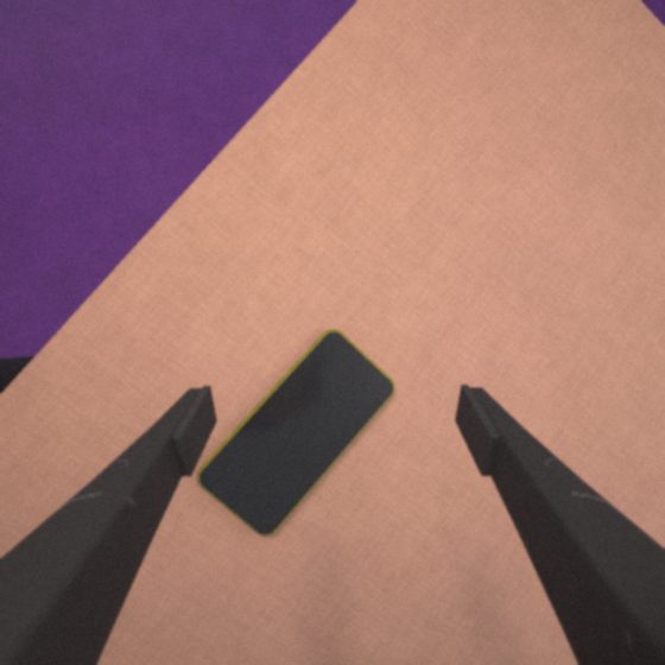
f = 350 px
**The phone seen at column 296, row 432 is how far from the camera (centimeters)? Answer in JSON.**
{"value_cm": 24.1}

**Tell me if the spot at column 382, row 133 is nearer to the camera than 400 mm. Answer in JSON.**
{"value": true}

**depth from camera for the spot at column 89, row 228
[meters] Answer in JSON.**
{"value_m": 0.802}

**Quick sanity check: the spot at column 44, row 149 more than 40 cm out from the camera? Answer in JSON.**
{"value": true}

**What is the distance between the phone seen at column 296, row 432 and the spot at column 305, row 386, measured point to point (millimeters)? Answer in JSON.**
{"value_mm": 33}

